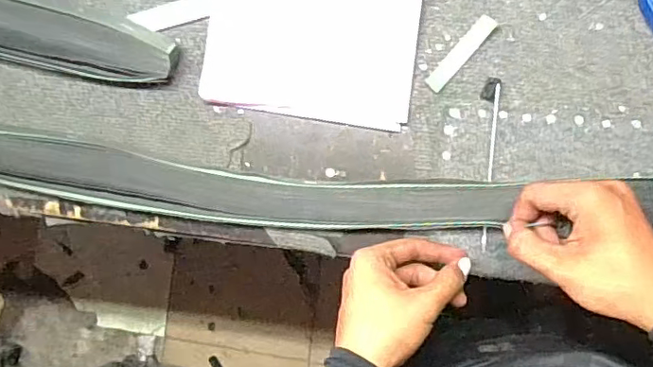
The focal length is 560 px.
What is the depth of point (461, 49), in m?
0.514
